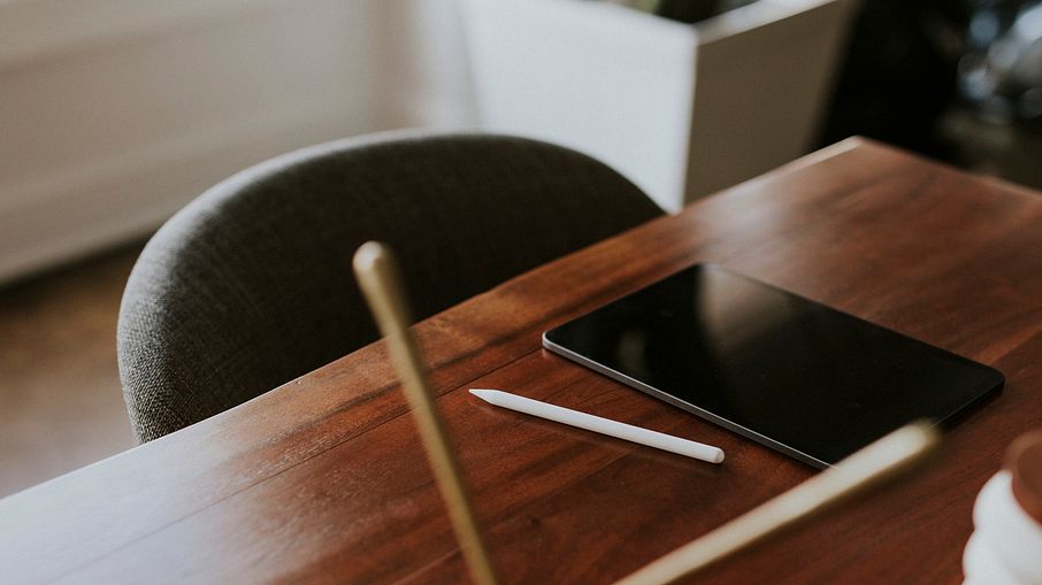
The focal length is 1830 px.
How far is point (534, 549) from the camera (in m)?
0.965
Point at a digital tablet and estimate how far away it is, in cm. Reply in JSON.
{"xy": [771, 364], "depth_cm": 111.7}
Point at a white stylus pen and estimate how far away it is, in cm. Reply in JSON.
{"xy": [602, 425], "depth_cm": 105.0}
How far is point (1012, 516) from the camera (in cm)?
79.7
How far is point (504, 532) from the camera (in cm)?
97.5
